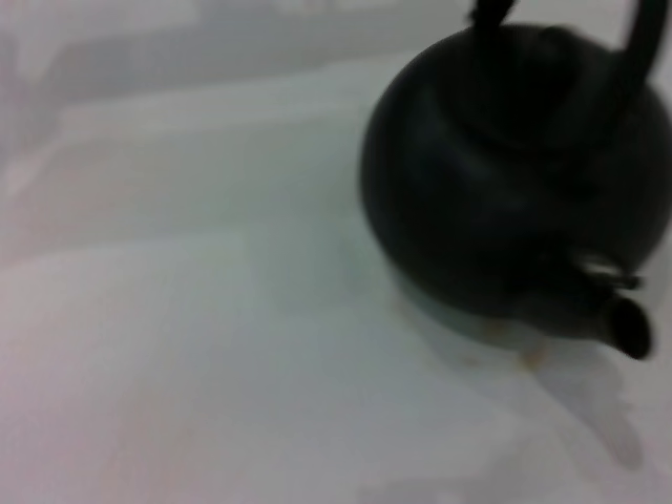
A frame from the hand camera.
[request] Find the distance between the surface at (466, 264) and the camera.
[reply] ~21.7 centimetres
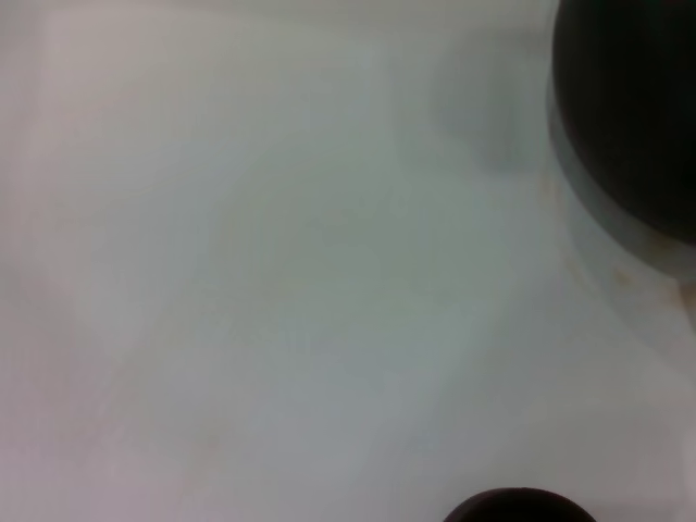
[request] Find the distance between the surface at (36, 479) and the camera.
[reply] ~19.0 centimetres
